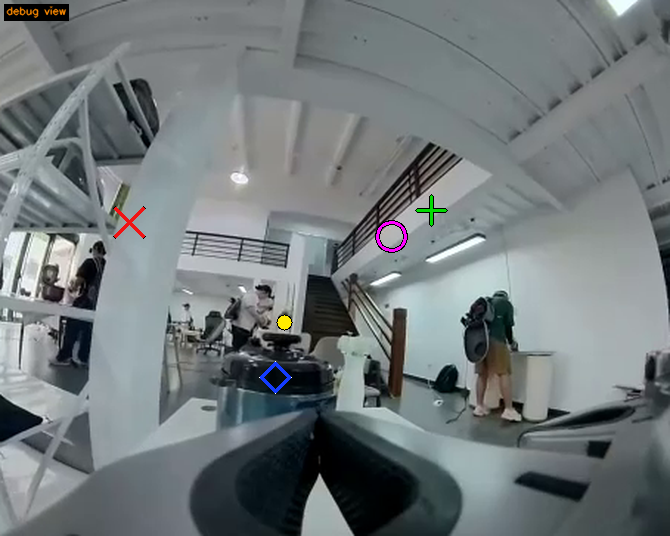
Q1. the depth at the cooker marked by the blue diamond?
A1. about 0.36 meters

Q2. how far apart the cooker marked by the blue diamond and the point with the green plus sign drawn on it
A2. about 3.03 meters

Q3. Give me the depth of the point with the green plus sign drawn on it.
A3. about 2.87 meters

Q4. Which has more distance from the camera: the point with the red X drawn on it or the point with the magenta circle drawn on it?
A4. the point with the magenta circle drawn on it

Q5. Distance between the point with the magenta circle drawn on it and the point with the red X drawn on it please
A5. about 3.63 meters

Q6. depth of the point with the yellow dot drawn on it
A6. about 2.98 meters

